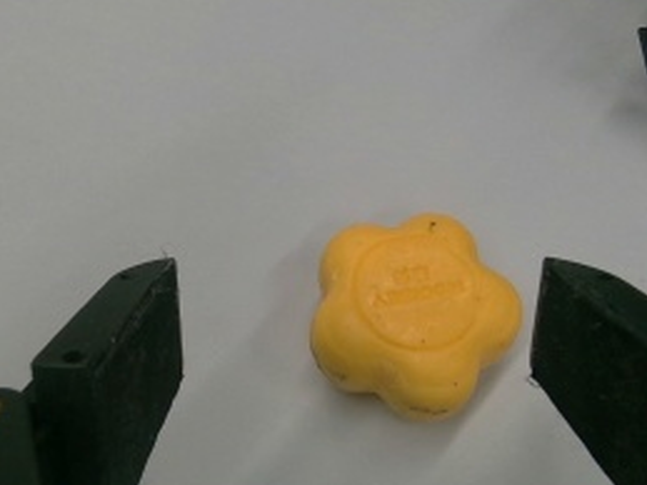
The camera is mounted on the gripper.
depth of the yellow flower-shaped soap at pixel (415, 323)
(Unit: centimeters) Tell me briefly.
Estimated at 15.4 centimetres.
Does the yellow flower-shaped soap at pixel (415, 323) have a width larger than 7.5 centimetres?
No
